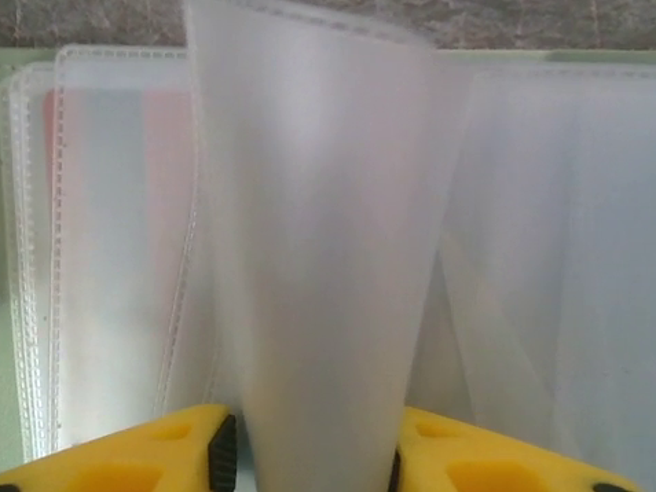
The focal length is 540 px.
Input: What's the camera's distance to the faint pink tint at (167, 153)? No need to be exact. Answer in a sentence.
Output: From the lens, the faint pink tint at (167, 153) is about 9 centimeters away.
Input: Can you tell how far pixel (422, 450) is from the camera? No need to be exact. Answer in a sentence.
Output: The range from the camera to pixel (422, 450) is 7 centimeters.
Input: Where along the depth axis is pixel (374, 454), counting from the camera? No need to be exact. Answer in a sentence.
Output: The camera sees pixel (374, 454) at a depth of 8 centimeters.
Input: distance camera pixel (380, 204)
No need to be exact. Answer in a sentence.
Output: The camera sees pixel (380, 204) at a depth of 8 centimeters.
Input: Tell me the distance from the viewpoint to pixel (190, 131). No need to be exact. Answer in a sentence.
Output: The camera's distance to pixel (190, 131) comes out to 9 centimeters.
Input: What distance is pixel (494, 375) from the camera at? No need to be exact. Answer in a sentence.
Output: The distance from the camera to pixel (494, 375) is 9 centimeters.
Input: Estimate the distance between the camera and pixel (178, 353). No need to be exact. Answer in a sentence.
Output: From the viewpoint of this photo, pixel (178, 353) is 10 centimeters away.
